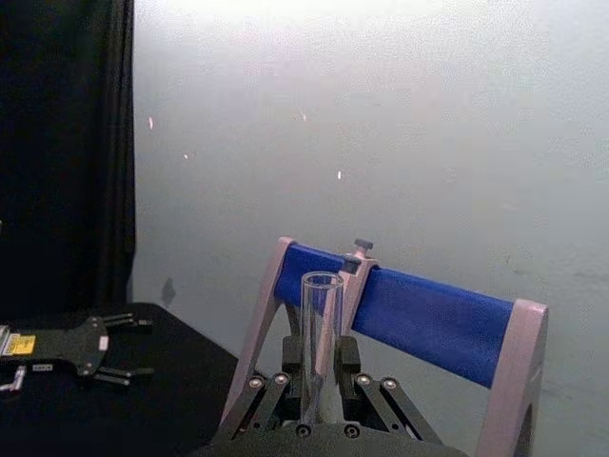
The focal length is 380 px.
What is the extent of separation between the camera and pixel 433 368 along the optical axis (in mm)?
455

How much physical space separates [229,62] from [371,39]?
1.078 feet

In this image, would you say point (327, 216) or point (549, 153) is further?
point (327, 216)

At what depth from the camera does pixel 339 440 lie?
0.10 m

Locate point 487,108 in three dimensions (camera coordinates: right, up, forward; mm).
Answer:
(201, 131, 403)

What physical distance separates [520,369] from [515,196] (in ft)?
0.63

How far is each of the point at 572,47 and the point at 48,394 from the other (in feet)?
2.55

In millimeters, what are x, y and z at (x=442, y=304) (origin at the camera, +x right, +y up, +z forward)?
(123, -66, 329)

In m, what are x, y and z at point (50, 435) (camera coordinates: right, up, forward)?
(-0.314, -0.259, 0.465)

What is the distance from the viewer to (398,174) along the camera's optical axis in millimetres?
483

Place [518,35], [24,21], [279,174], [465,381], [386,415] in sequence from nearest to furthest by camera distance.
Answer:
[386,415], [518,35], [465,381], [279,174], [24,21]

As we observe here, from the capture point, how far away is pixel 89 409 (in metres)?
0.52

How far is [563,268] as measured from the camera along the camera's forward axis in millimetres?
361

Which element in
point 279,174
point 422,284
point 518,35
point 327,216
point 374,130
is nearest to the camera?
point 422,284

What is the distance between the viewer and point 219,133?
75.3 cm

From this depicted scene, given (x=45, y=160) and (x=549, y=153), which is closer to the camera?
(x=549, y=153)

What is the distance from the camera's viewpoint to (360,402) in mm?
135

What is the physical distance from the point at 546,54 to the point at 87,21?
1024 millimetres

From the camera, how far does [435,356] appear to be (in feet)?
1.05

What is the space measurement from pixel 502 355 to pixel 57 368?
438mm

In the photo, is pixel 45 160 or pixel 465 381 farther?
pixel 45 160

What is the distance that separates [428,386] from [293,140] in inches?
16.01

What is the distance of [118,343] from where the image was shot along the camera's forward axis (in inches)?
28.76
